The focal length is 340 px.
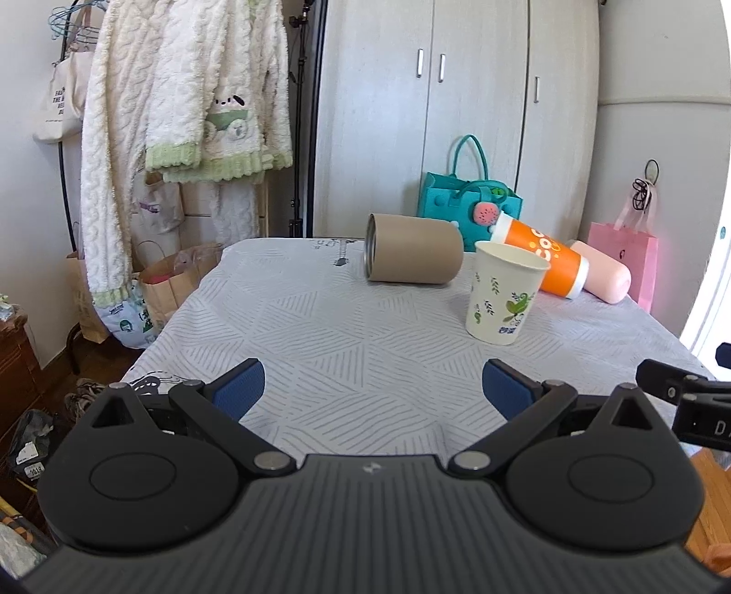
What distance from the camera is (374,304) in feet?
1.15

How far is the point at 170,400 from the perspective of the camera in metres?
0.08

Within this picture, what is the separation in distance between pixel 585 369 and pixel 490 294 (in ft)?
0.40

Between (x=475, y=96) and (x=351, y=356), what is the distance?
104.1cm

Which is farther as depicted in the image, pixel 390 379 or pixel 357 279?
pixel 357 279

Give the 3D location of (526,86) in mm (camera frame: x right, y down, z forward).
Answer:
(552, -688, 959)

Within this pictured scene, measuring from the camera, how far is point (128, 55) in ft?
1.80

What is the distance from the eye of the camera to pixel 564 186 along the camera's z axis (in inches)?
44.51

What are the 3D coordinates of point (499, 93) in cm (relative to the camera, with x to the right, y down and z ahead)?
(44.2, -64.0, 97.1)

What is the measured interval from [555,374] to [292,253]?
1.149ft

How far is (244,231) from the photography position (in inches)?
42.25

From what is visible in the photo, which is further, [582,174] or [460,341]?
[582,174]

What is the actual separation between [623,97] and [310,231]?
1.26 metres

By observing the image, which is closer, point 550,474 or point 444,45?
point 550,474

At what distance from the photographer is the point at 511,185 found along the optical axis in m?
1.11

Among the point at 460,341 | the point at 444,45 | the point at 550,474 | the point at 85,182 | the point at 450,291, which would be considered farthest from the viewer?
the point at 444,45

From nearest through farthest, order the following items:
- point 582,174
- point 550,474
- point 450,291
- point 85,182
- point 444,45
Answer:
point 550,474
point 450,291
point 85,182
point 444,45
point 582,174

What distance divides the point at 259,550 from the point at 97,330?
141.0cm

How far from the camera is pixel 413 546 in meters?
0.04

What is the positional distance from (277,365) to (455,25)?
3.778 ft

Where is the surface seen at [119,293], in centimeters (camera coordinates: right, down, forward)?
(-66.0, 3.0, 72.4)

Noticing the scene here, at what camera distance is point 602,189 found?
1072 millimetres

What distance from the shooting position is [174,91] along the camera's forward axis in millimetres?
508
